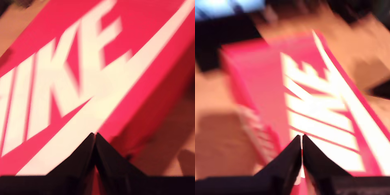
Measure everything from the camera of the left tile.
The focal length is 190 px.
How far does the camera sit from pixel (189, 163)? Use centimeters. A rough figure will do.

22 centimeters

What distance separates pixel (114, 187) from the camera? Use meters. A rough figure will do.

0.07 meters

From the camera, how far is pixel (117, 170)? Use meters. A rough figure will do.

0.08 meters

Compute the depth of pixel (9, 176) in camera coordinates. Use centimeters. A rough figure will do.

6 centimeters

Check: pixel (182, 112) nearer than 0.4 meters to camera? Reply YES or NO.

YES

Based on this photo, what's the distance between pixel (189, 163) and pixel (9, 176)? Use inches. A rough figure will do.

9 inches

